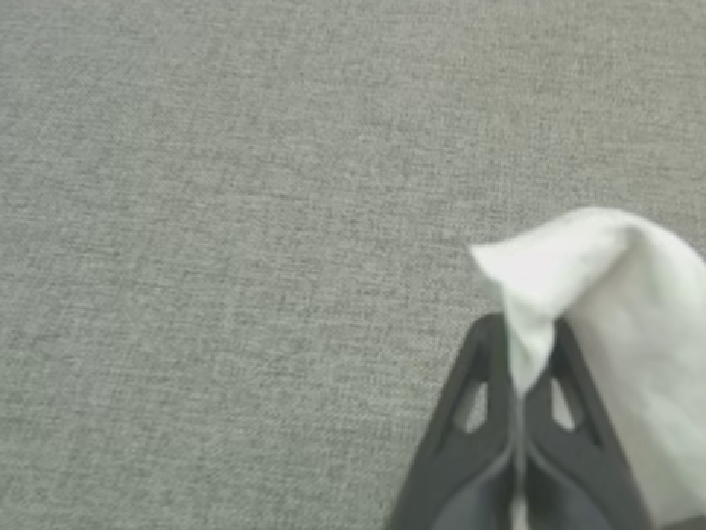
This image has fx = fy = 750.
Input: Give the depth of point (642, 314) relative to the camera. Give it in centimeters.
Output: 8.8 centimeters
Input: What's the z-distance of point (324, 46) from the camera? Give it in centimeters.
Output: 22.7 centimeters
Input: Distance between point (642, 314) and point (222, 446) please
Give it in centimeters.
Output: 9.3 centimeters
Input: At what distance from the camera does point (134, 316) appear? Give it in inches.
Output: 6.8 inches
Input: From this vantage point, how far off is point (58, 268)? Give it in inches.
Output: 7.2 inches
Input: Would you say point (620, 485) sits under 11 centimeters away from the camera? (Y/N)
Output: Y
